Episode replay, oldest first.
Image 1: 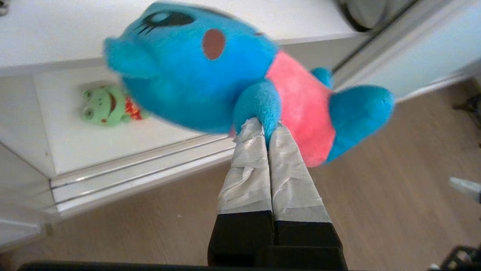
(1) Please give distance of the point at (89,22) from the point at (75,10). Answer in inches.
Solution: ~0.9 inches
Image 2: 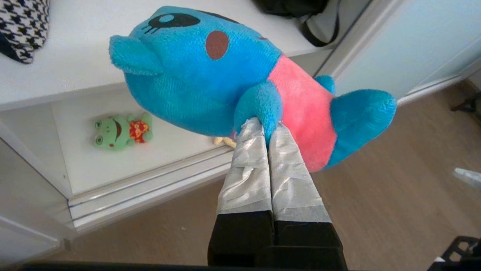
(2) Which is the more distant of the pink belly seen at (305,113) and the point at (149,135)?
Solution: That would be the point at (149,135).
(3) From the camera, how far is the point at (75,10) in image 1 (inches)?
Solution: Maybe 13.7 inches.
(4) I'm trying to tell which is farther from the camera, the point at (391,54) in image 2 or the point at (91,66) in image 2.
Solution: The point at (391,54) in image 2 is deeper.
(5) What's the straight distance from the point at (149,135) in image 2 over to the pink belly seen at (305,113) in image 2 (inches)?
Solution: Estimated: 31.3 inches.
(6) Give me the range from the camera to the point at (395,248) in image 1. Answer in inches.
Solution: Looks like 42.0 inches.
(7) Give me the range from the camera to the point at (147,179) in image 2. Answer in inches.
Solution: The point at (147,179) in image 2 sits about 33.6 inches away.
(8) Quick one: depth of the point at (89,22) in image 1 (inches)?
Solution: About 13.8 inches.
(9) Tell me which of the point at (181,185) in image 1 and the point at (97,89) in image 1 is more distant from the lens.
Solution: The more distant is the point at (181,185) in image 1.
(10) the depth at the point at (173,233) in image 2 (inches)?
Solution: 33.8 inches or so.
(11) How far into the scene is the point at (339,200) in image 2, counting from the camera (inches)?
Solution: The camera is 43.5 inches from the point at (339,200) in image 2.
